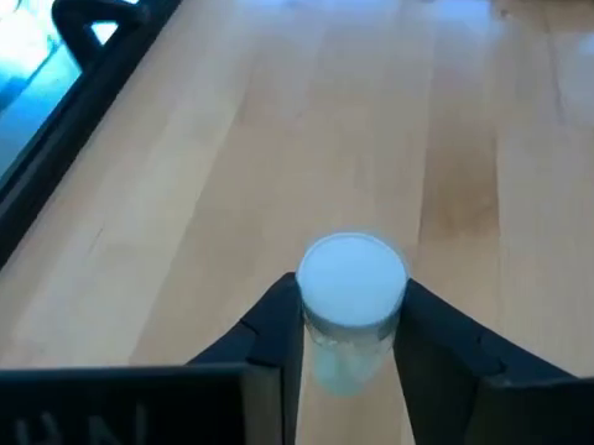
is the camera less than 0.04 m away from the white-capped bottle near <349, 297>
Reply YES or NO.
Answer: NO
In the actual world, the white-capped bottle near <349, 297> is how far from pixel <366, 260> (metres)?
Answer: 0.011
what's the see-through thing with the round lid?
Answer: a small capped bottle or jar
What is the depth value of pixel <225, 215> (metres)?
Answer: 0.256
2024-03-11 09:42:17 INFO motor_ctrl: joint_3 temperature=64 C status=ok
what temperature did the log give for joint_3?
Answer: the log gave joint_3's temperature as 64 c.
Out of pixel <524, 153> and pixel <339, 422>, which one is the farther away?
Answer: pixel <524, 153>
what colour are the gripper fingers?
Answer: the gripper fingers are black.
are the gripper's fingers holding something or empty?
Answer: they're closed around something, so the gripper isn't empty.
